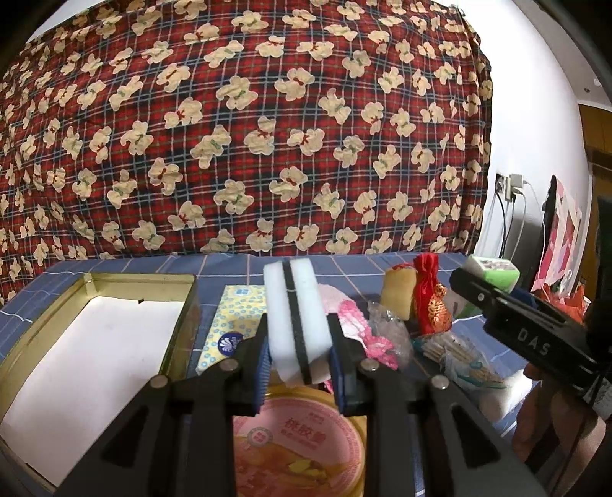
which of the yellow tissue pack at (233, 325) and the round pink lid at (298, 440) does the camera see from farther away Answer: yellow tissue pack
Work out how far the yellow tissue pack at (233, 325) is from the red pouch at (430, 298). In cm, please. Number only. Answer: 22.4
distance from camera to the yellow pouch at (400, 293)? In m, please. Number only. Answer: 0.270
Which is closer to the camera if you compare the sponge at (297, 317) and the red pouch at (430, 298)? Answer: sponge
